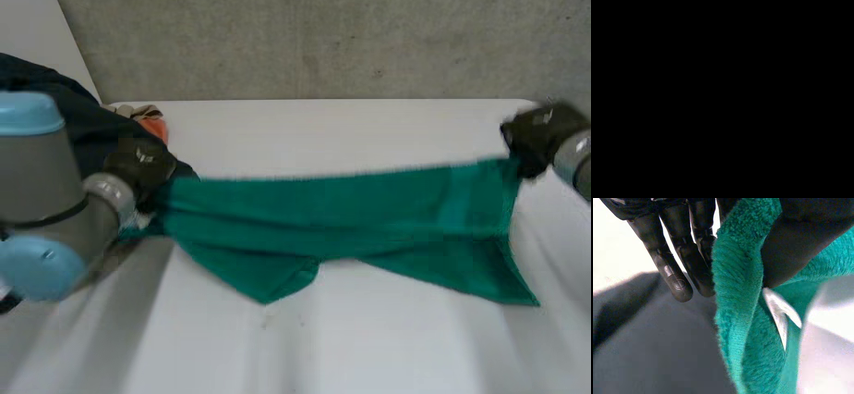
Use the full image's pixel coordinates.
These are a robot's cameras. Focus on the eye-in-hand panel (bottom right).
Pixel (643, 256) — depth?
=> 21.5 inches
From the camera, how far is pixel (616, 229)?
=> 19.4 inches
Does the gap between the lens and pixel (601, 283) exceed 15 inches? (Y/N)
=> Y
